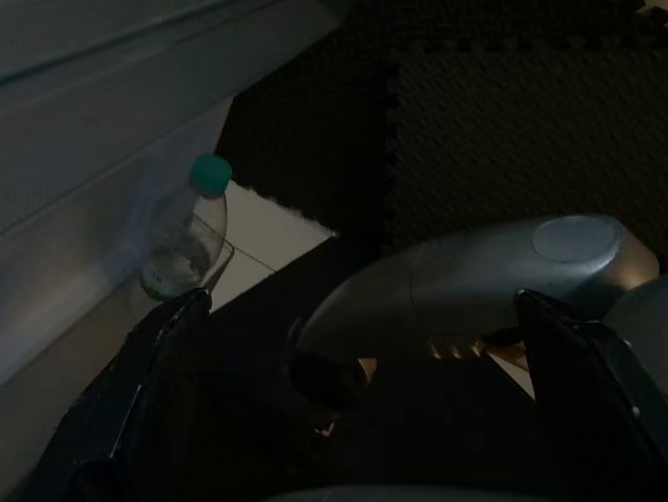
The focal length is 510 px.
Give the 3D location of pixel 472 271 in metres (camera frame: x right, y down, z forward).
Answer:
(0.098, 0.015, 0.357)

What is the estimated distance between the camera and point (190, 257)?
0.437 metres

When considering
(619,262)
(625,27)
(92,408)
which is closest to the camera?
(92,408)

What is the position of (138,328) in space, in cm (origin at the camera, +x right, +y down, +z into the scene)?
(-3.6, 1.4, 9.2)

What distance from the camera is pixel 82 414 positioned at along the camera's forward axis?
0.073 metres

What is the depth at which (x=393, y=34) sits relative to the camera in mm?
846

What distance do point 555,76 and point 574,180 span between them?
178 millimetres

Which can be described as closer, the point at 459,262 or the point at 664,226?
the point at 459,262

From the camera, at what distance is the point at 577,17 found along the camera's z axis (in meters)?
0.772

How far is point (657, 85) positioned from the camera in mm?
766

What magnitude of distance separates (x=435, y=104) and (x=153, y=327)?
844 millimetres

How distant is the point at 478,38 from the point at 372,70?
0.181 metres

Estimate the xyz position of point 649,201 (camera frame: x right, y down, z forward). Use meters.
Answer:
(0.528, -0.083, 0.841)

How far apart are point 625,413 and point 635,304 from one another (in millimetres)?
228

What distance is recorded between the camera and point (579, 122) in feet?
2.668

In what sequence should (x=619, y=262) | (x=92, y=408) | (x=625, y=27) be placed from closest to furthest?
(x=92, y=408) < (x=619, y=262) < (x=625, y=27)

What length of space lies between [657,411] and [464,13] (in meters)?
0.862

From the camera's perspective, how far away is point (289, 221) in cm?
105.3

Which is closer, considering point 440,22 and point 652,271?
point 652,271

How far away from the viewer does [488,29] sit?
2.665 ft

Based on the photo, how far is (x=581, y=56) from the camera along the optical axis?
77.5cm

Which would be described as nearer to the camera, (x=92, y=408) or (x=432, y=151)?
(x=92, y=408)

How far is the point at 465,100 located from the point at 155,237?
61.3cm
